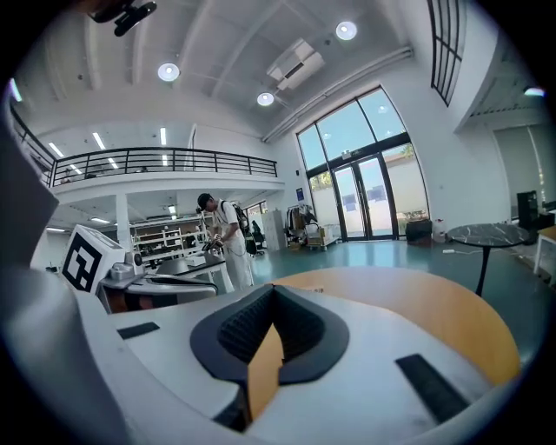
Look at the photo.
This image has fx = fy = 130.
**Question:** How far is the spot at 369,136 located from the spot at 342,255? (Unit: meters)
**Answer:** Estimated: 3.16 m.

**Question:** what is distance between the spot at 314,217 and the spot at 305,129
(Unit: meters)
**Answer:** It comes to 3.12 m.

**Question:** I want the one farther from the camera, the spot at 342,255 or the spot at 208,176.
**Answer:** The spot at 208,176 is more distant.

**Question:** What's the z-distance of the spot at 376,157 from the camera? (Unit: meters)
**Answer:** Looks like 2.64 m.

